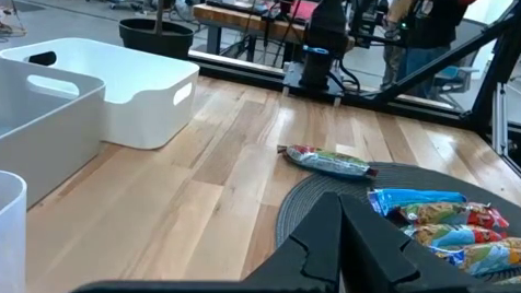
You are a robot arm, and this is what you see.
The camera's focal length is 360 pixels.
Q: I need the approach-axis distance from the fingertips to the white bin seen at (151, 116). I need it in centimeters.
A: 29.8 cm
Q: To get my fingers lined up with the white bin seen at (151, 116), which way and how far do I move sideways, in centimeters?
A: left 19.5 cm
